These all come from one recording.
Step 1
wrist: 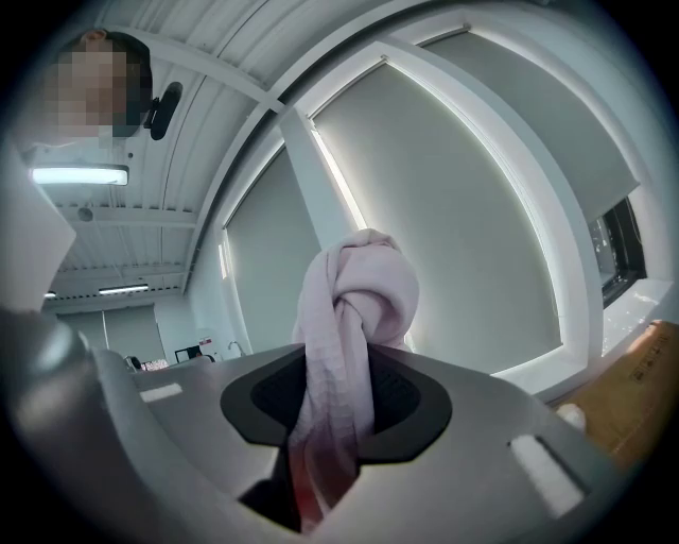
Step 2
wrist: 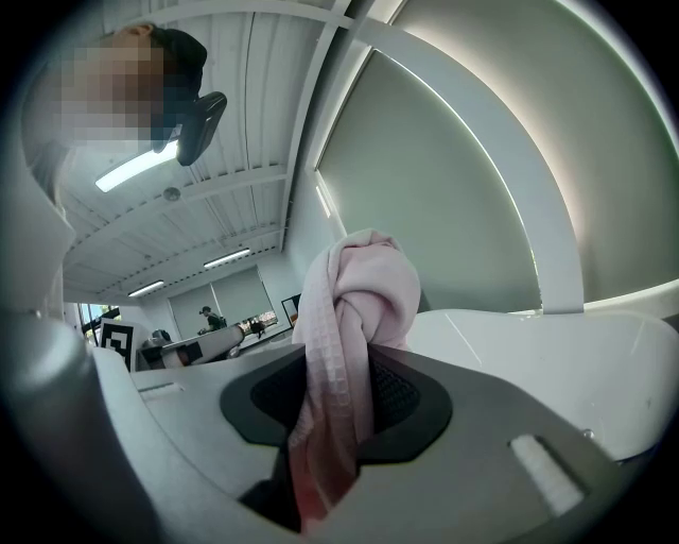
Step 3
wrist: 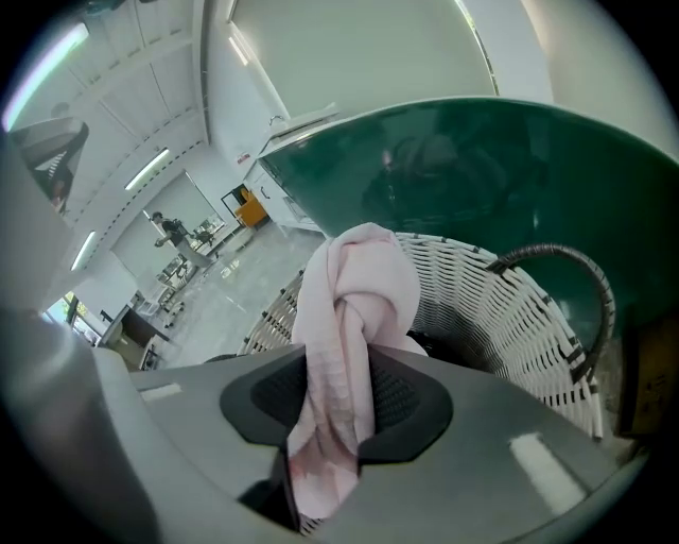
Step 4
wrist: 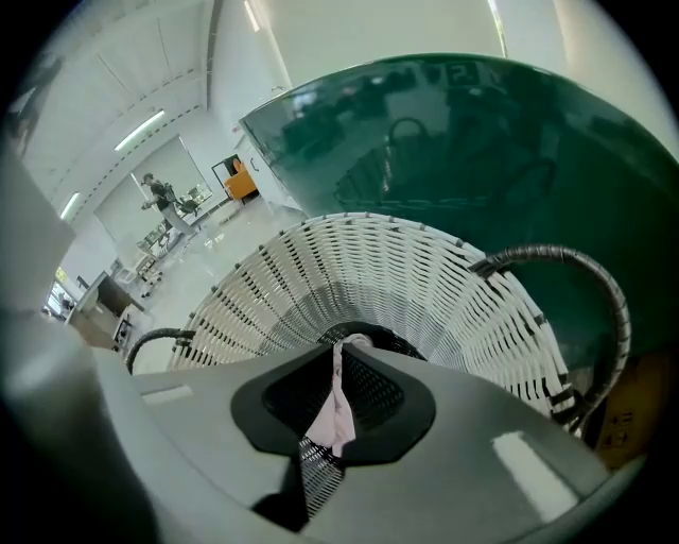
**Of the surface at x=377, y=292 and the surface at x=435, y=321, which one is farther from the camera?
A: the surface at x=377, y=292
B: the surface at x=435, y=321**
A

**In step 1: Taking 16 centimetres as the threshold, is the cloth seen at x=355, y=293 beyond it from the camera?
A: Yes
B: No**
B

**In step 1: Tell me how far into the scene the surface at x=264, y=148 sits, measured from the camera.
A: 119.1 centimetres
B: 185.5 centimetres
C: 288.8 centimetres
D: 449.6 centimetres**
A

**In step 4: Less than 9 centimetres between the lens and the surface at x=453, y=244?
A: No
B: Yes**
A

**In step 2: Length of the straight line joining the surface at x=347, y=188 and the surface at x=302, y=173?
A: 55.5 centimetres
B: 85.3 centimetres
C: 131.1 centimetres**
B

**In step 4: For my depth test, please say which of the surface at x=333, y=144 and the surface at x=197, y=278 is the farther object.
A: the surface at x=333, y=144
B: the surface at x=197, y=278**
B

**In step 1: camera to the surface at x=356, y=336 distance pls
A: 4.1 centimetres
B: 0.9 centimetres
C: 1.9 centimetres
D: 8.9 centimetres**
D

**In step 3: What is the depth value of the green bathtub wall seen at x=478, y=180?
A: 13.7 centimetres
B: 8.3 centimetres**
A

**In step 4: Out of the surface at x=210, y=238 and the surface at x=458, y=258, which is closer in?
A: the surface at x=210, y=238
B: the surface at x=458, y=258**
B

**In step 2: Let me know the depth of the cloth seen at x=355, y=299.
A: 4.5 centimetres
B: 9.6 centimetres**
B

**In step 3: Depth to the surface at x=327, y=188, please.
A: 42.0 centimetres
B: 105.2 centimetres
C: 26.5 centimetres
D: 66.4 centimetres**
C

